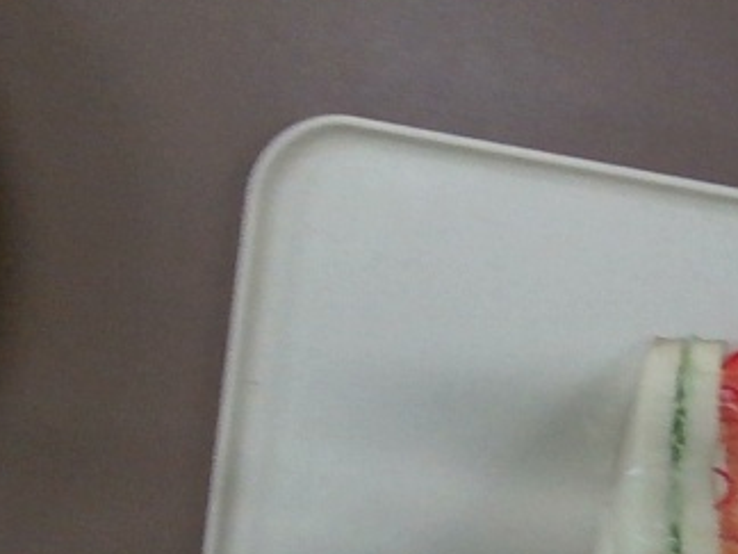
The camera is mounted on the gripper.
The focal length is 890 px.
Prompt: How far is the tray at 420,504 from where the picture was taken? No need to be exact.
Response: ~337 millimeters

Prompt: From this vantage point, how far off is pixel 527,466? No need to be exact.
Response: ~326 millimeters

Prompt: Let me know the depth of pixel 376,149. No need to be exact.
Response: ~330 millimeters

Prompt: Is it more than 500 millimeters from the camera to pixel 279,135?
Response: Nope

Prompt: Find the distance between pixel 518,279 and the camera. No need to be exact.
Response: ~322 millimeters

